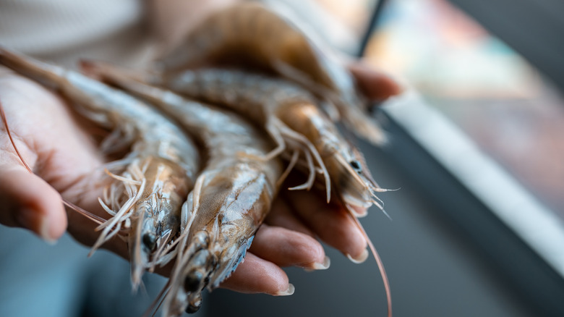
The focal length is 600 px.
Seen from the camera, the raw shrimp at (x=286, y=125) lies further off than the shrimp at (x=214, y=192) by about 5.0 centimeters.
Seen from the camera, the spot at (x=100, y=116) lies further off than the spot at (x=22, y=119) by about 4.5 centimeters.
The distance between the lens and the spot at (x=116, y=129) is 27.2 centimeters.
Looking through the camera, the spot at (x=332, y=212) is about 24.0 centimeters away.
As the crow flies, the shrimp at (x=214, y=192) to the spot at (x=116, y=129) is 7.2 centimeters.
